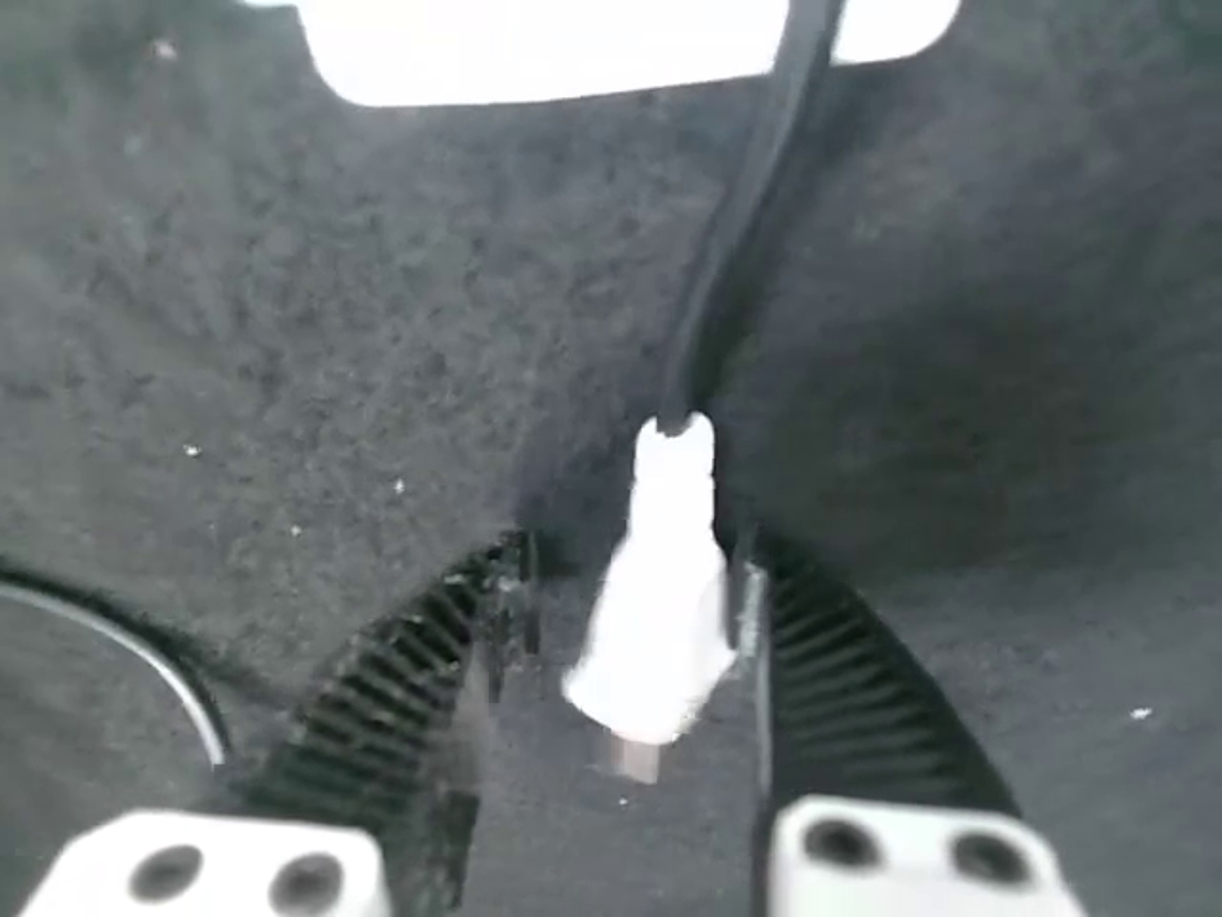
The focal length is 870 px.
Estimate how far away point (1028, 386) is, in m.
0.10
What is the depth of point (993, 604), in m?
0.12
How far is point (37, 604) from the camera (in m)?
0.13
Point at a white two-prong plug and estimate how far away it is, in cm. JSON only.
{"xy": [659, 591], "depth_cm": 11.2}
